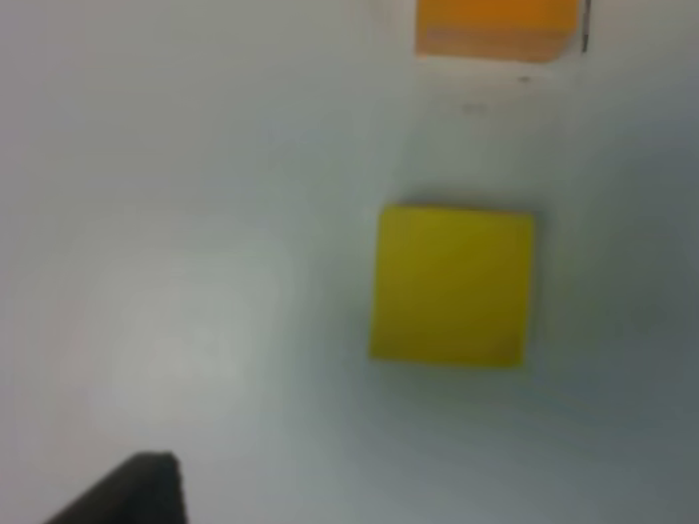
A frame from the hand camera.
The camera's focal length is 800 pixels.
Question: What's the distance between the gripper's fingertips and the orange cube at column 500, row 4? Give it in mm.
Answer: 123 mm, roughly.

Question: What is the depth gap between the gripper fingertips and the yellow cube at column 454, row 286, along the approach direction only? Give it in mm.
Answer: Approximately 85 mm.

